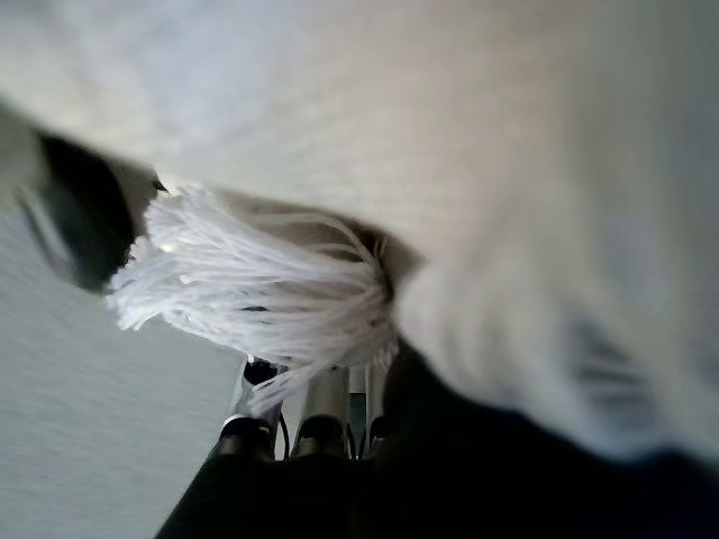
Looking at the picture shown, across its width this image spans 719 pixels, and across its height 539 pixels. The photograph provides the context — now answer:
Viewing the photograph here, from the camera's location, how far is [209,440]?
1.107ft

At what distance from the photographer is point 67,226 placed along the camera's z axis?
0.272 metres

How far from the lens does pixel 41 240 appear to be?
0.267 metres

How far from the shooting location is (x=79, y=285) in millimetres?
282

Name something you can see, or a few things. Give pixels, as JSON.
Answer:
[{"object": "white tassel", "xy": [253, 281]}]

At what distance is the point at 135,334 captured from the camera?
30.0 centimetres
